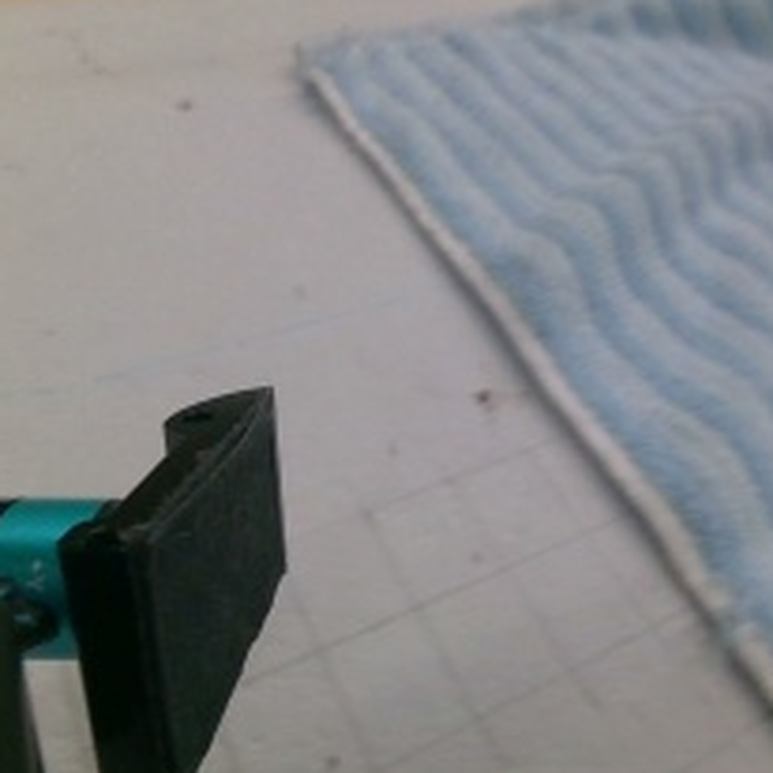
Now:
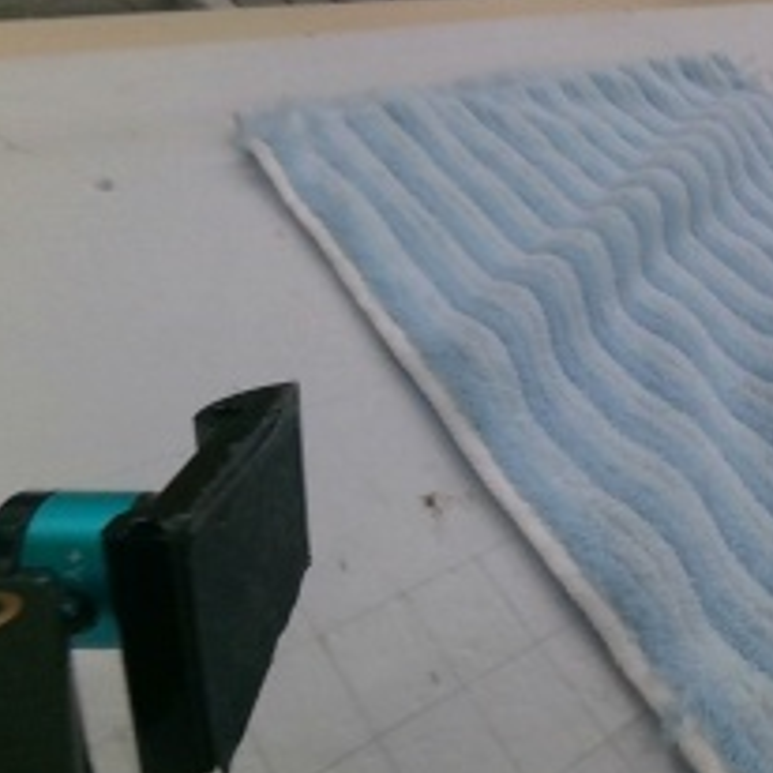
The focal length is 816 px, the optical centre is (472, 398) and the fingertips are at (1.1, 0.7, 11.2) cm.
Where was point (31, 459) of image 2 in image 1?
[102, 342]
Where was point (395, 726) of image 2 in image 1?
[437, 598]
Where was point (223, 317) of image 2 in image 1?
[286, 226]
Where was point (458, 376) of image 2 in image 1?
[520, 287]
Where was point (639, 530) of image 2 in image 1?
[704, 439]
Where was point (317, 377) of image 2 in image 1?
[376, 279]
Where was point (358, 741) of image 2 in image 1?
[398, 609]
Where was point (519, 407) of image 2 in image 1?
[582, 318]
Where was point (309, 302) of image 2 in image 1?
[372, 213]
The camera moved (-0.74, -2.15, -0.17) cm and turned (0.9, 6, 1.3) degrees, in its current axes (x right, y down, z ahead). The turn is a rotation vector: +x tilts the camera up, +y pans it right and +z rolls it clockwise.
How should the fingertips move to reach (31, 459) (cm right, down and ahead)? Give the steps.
Same point in image 1: (102, 342)
Lens distortion: small
Corrected for the turn = (102, 342) rotated by (-0.9, -6, -1.3) degrees = (-7, 362)
Parallax in y = 362 − 459 = -97 px
Pixels from centre = 362 − 398 = -36 px
Depth = (focal length × move down − pixels from centre × move ahead) / parallax = (816 × (-2.15) − (-36) × (-0.17)) / (-97) = (-1754.4 − 6.12) / (-97) = -1760.52 / (-97) = 18.1 cm
Right of the camera = (x − centre x) × depth / focal length = (31 − 472) × 18.1 / 816 = -9.8 cm
Down from the camera = (y − centre y) × depth / focal length = (459 − 398) × 18.1 / 816 = 1.4 cm
Offset = (right, down, depth) − fingertips = (-9.8, 1.4, 18.1) − (1.1, 0.7, 11.2) = (-10.9, 0.7, 6.9) cm
Would closing now pinch that exact spot? no
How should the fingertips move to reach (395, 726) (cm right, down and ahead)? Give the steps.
Same point in image 1: (437, 598)
Lens distortion: small
Corrected for the turn = (437, 598) rotated by (-0.9, -6, -1.3) degrees = (355, 615)
Parallax in y = 615 − 726 = -111 px
Pixels from centre = 615 − 398 = 217 px
Depth = (focal length × move down − pixels from centre × move ahead) / parallax = (816 × (-2.15) − 217 × (-0.17)) / (-111) = (-1754.4 − (-36.89)) / (-111) = -1717.51 / (-111) = 15.5 cm
Right of the camera = (x − centre x) × depth / focal length = (395 − 472) × 15.5 / 816 = -1.5 cm
Down from the camera = (y − centre y) × depth / focal length = (726 − 398) × 15.5 / 816 = 6.2 cm
Offset = (right, down, depth) − fingertips = (-1.5, 6.2, 15.5) − (1.1, 0.7, 11.2) = (-2.6, 5.5, 4.3) cm
Would closing now pinch that exact spot? no
